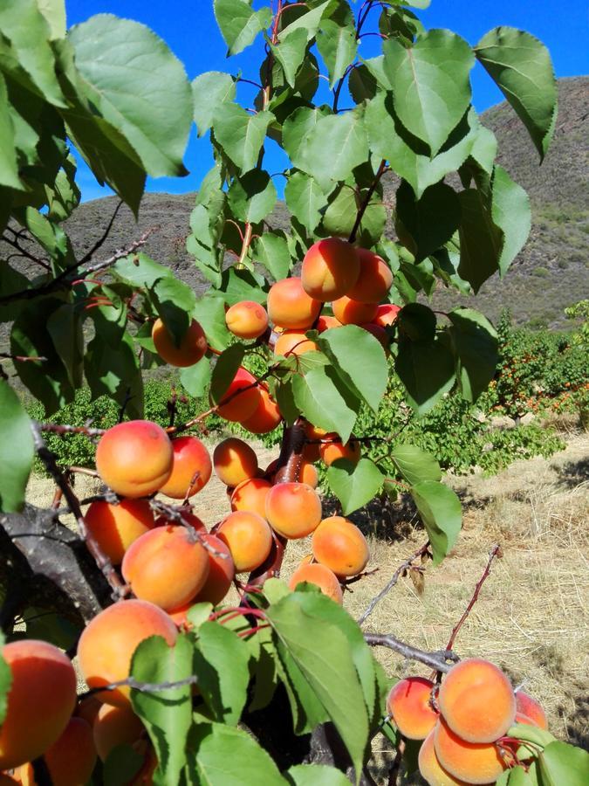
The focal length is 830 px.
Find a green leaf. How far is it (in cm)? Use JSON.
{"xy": [136, 89], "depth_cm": 37.5}
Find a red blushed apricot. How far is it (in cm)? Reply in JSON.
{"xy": [119, 644], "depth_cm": 37.7}
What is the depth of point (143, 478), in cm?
44.4
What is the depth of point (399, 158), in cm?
46.4
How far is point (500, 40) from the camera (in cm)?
47.5
